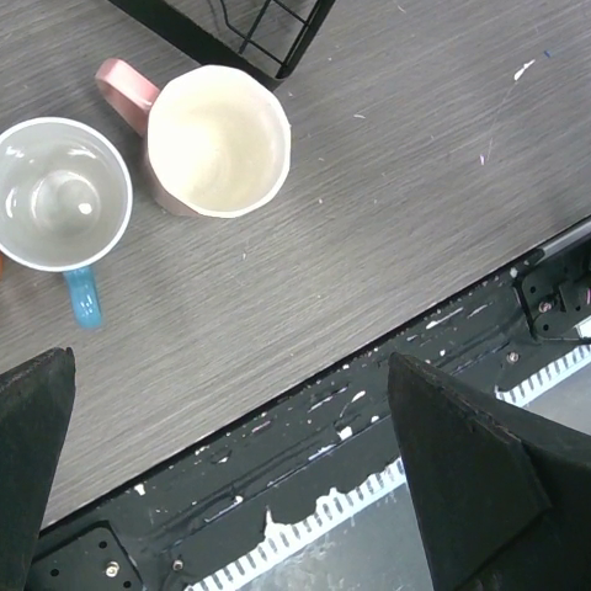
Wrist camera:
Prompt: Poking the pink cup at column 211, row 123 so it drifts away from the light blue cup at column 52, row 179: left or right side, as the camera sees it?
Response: left

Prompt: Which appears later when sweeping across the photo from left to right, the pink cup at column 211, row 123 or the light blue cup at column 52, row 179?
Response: the pink cup

